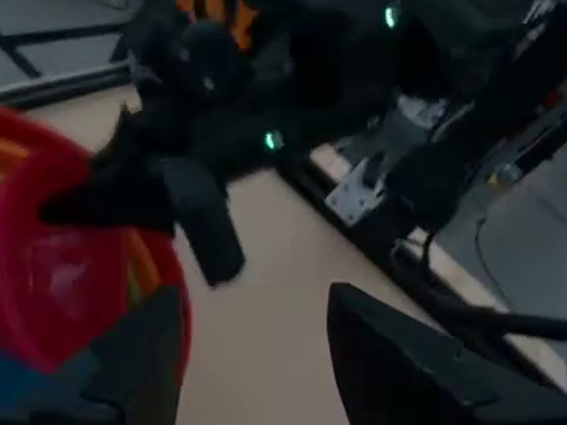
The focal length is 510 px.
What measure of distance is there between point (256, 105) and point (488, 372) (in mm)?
220

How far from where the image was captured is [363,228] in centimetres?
69.8

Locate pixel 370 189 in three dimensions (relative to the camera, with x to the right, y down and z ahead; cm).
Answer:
(12.9, -3.4, 79.0)

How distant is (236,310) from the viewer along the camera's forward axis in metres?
0.49

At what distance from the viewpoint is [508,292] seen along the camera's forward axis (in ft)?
9.82

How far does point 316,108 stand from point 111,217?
5.09 inches

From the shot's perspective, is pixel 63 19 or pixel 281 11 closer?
pixel 281 11

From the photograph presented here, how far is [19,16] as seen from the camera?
225.3 cm

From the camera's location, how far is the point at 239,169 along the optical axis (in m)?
0.28

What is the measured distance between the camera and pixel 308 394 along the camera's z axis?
47.6cm

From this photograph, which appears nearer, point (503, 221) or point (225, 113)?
point (225, 113)

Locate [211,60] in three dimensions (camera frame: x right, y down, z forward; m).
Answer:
(-0.035, -0.074, 0.244)

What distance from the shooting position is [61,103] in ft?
1.79

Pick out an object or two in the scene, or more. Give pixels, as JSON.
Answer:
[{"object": "magenta pink bowl", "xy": [35, 274]}]

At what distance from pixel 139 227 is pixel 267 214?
0.35m

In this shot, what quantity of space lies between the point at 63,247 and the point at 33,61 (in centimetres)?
214.1

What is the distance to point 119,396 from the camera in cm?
5.9

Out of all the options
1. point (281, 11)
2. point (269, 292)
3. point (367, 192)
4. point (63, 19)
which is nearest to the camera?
point (281, 11)
